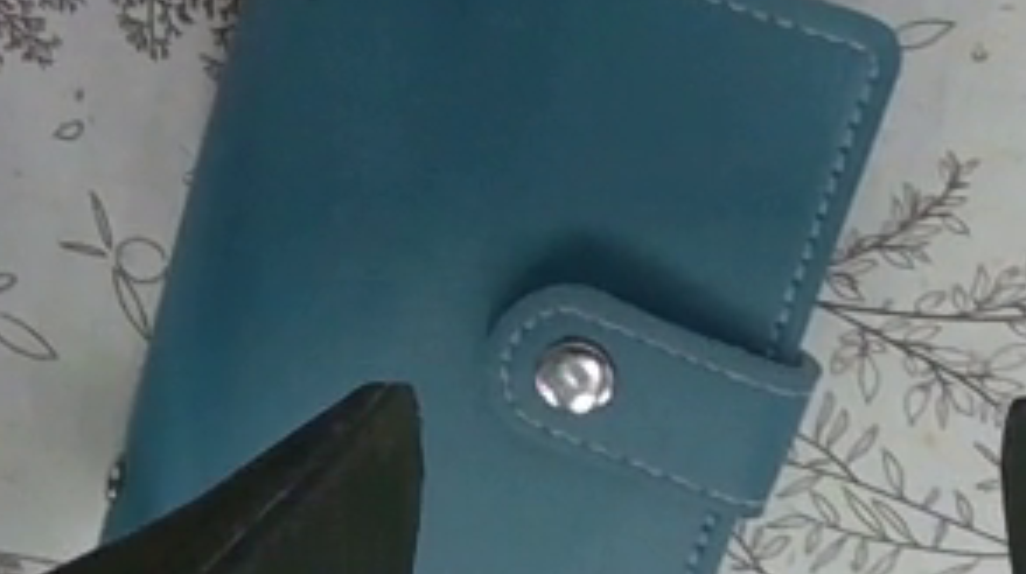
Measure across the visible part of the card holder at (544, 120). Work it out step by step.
Actual size ≈ 8.0 cm
Edges: (186, 215), (810, 388)
Apparent size = √((810 - 186)² + (388 - 215)²) = 648 px
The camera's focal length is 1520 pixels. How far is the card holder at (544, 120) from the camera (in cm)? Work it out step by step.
Distance = focal length · actual size / apparent size = 1520 · 8.0 / 648 = 18.8 cm
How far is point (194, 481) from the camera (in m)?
0.19
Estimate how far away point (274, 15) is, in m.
0.18
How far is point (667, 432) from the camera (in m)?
0.19
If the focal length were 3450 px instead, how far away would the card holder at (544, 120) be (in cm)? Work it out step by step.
Distance = focal length · actual size / apparent size = 3450 · 8.0 / 648 = 42.6 cm
